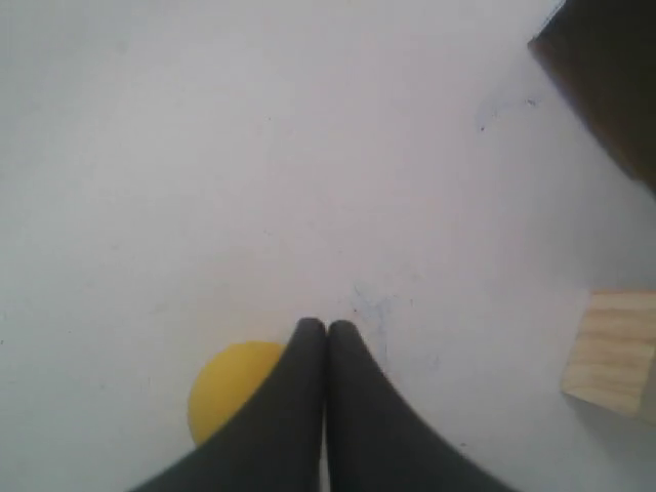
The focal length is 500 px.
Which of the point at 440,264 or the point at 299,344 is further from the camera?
the point at 440,264

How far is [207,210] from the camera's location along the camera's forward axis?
0.890 feet

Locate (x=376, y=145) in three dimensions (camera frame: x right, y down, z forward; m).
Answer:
(0.028, -0.044, 0.281)

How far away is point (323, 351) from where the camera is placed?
0.329 ft

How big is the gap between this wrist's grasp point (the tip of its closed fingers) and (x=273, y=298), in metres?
0.151

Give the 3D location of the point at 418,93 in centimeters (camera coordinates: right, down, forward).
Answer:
(5.2, -7.4, 28.6)

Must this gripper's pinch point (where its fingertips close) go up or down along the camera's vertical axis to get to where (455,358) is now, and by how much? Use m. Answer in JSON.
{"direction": "down", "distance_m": 0.040}

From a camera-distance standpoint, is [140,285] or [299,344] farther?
[140,285]

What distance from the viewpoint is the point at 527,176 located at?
0.285 m

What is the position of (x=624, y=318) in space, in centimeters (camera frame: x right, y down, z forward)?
(14.6, 4.6, 24.9)

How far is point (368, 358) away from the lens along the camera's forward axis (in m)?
0.098

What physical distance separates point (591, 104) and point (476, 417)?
186mm

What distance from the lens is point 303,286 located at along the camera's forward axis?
0.887 ft

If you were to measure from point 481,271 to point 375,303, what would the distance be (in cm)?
6.1

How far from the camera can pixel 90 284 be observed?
26.4 cm

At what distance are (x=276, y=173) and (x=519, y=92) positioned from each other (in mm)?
146

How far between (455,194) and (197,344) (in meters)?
0.161

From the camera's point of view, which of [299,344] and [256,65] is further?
[256,65]

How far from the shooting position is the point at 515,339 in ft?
0.902

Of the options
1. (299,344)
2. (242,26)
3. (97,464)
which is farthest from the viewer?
(242,26)

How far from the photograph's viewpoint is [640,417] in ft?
0.710

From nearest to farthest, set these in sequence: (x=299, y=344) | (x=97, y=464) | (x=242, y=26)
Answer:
(x=299, y=344)
(x=97, y=464)
(x=242, y=26)

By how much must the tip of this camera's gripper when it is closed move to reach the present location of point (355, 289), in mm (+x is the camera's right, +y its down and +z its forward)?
(16, 3, 152)

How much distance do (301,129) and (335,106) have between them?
0.023 metres

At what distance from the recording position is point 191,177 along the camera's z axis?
27.2 centimetres

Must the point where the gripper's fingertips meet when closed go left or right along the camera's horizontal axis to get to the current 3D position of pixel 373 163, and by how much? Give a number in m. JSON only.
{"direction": "right", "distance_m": 0.027}

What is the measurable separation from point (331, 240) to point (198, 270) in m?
0.073
